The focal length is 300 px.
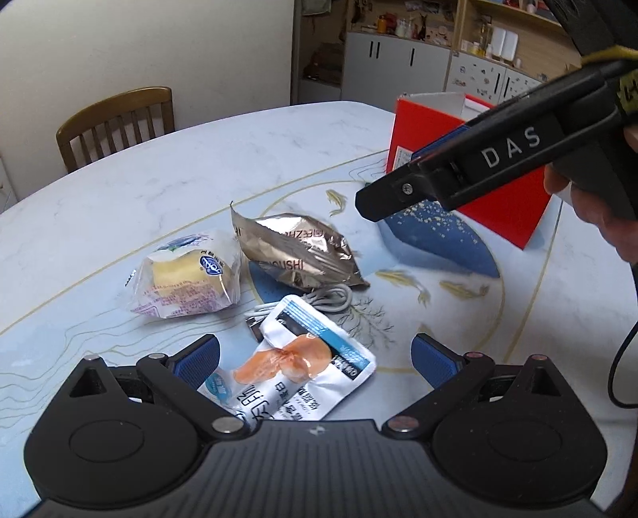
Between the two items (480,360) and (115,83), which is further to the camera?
(115,83)

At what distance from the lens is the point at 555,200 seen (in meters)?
0.40

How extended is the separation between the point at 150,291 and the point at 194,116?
1.09 metres

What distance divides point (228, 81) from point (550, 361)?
4.244 ft

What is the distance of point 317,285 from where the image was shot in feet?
0.64

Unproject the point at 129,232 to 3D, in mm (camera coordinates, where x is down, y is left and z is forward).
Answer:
(-33, 191, 262)

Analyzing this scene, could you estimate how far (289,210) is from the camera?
0.979 ft

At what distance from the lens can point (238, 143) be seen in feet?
1.39

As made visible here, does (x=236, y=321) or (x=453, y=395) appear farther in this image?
(x=236, y=321)

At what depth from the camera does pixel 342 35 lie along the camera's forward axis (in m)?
2.05

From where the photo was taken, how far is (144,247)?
9.76 inches

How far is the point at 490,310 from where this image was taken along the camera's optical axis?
219 mm

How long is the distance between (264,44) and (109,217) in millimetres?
1135

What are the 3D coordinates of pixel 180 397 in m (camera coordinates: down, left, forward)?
(0.036, 0.036, 0.069)

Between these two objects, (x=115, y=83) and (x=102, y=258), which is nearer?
(x=102, y=258)

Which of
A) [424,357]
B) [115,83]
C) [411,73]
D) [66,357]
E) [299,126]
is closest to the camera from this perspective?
[424,357]

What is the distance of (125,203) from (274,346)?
0.878 feet

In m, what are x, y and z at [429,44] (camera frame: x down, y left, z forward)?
(-1.564, -0.807, 1.579)

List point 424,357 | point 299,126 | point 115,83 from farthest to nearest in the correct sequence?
point 115,83 → point 299,126 → point 424,357

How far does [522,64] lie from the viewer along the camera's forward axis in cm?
134.2

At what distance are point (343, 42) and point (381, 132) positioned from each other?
7.773 ft

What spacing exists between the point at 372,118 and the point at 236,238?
1.631 ft

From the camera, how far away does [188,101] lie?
95.1 cm
